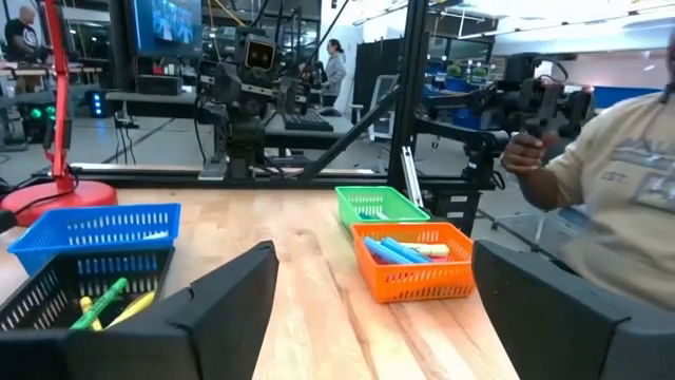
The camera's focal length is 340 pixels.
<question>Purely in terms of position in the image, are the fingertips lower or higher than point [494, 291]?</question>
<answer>In the image, the fingertips appear higher than point [494, 291].</answer>
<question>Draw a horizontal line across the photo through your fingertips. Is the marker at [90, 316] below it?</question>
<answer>Yes.</answer>
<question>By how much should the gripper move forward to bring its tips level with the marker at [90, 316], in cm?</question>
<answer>The marker at [90, 316]: 15.6 centimeters.</answer>
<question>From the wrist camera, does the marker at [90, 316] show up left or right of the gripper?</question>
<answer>It's left for the marker at [90, 316].</answer>
